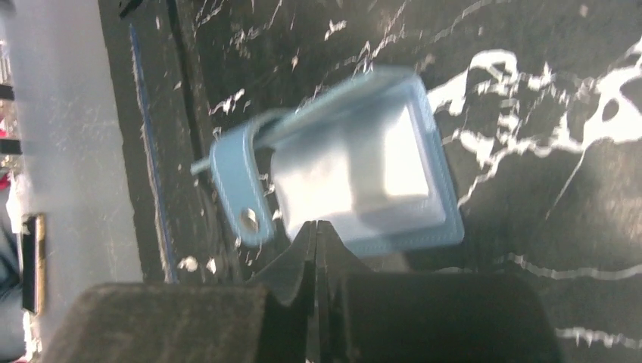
Q: What's the z-distance of the spot at x=371, y=178 from the camera?
[A] 0.12 m [B] 0.19 m
A: [B] 0.19 m
Q: Is the spot at x=116, y=153 more than 0.17 m from where the picture was taken?
[A] No [B] Yes
A: [B] Yes
Q: Please tell me the depth of the spot at x=69, y=99 as seen from the camera.
[A] 0.46 m [B] 0.28 m [C] 0.75 m
A: [A] 0.46 m
Q: Find the depth of the spot at x=142, y=257.
[A] 0.34 m [B] 0.22 m
A: [A] 0.34 m
Q: Find out if the spot at x=360, y=147 is farther than 0.1 m from the camera
[A] No [B] Yes
A: [B] Yes
Q: What's the spatial distance between the spot at x=613, y=280 and the spot at x=371, y=178?
[A] 0.17 m [B] 0.26 m [C] 0.08 m [D] 0.11 m
A: [D] 0.11 m
Q: Is the spot at x=222, y=336 more remote from the camera than the spot at x=613, y=280?
[A] Yes [B] No
A: [B] No
